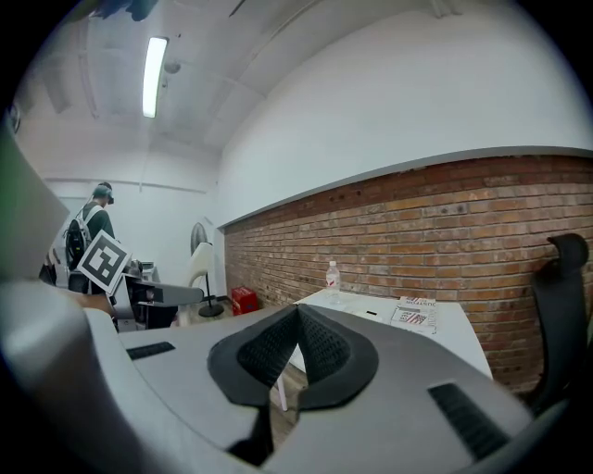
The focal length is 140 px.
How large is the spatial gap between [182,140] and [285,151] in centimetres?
283.0

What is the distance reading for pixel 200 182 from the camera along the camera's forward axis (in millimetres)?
2427

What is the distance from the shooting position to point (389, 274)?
0.674 meters

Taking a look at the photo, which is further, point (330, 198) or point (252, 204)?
point (252, 204)

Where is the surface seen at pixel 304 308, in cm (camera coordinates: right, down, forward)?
(0.5, 5.5, 9.9)

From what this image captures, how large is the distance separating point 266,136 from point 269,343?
175.4 cm

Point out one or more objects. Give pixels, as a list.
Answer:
- person (87, 231)

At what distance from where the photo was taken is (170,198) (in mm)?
2046

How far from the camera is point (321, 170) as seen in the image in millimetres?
838

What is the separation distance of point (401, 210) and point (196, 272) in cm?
87.1

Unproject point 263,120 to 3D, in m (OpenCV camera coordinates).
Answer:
(-0.420, -1.436, 1.427)

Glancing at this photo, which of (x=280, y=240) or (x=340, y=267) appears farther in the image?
(x=280, y=240)

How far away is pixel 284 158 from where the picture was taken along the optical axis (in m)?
1.092

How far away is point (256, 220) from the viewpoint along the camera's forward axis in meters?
1.691

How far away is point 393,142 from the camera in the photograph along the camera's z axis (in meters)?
0.530

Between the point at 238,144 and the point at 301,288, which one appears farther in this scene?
the point at 238,144

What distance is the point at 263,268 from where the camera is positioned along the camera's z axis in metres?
1.543

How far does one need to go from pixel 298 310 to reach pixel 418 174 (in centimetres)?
87.7
